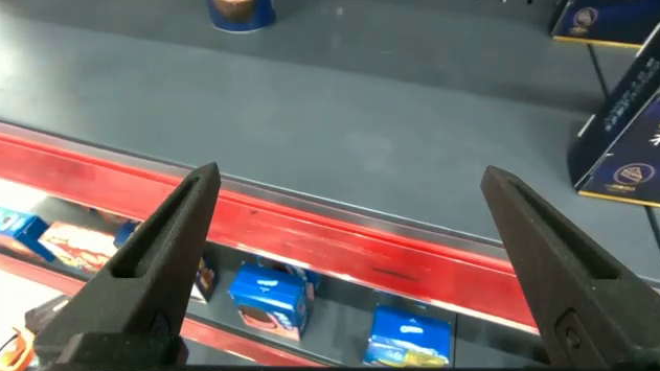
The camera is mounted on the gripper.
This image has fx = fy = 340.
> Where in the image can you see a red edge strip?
(341, 233)
